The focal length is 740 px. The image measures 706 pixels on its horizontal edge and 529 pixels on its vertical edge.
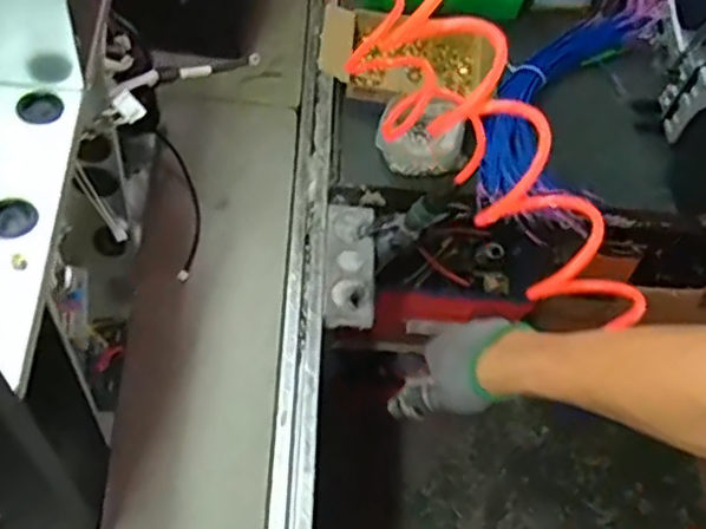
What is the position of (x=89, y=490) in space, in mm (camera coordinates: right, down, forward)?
(-211, 181, 596)

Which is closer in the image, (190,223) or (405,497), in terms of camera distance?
(190,223)

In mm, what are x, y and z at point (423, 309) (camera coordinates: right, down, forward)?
(111, 72, 1179)

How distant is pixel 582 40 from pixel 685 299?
39.9 centimetres

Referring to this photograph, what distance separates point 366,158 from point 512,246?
16.00 inches

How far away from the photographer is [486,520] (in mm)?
1421

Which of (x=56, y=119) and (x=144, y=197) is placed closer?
(x=56, y=119)

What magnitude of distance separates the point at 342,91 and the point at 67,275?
44.5cm

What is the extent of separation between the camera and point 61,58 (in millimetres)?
500

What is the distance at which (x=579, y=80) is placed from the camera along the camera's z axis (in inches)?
40.03

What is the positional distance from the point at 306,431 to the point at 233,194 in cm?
29.3

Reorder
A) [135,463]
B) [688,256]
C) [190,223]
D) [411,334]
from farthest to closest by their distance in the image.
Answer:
[411,334] → [688,256] → [190,223] → [135,463]

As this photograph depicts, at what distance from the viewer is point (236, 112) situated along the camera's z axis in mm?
967

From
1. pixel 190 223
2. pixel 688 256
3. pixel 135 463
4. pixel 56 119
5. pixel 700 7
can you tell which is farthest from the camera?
pixel 688 256

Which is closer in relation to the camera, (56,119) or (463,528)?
(56,119)

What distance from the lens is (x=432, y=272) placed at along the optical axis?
1163mm

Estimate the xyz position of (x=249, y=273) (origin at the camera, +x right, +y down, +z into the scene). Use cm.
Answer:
(-11.4, 1.0, 81.9)

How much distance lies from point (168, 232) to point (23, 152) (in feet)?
1.124

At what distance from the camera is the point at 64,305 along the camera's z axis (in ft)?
2.192

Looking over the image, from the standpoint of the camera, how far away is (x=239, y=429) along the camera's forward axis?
717 mm

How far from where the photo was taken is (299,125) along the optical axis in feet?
3.034

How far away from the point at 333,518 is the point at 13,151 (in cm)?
103.3

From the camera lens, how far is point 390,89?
3.145 ft
